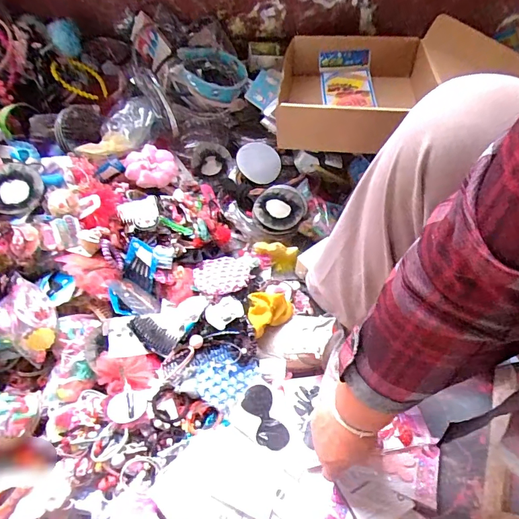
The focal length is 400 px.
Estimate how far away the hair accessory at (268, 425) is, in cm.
57.9
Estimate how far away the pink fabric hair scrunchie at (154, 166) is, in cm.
81.5
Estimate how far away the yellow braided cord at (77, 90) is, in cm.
98.8
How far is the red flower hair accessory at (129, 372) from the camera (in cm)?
60.8
